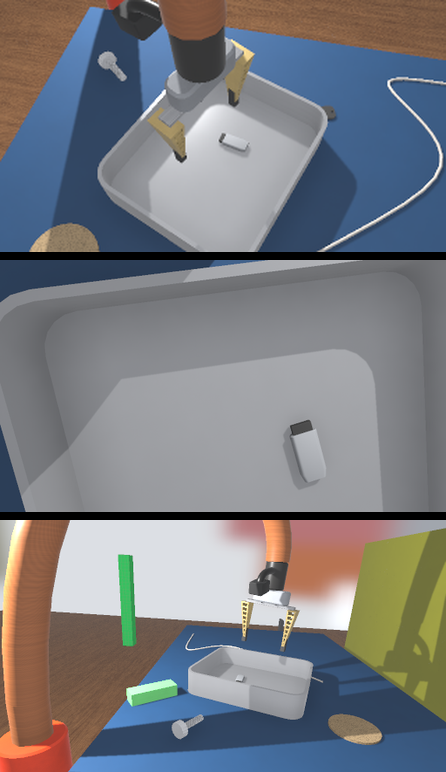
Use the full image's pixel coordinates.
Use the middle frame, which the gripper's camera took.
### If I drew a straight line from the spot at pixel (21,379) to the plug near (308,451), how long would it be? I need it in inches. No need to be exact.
Around 7 inches.

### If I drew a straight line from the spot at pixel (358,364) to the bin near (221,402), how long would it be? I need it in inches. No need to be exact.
Around 4 inches.

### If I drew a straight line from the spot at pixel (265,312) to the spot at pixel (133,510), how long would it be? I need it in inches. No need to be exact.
Around 7 inches.

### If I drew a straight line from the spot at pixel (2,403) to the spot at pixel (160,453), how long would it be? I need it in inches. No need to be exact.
Around 4 inches.

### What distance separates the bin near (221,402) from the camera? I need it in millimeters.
Around 232 millimeters.

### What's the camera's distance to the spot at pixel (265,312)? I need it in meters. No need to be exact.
Around 0.22 meters.

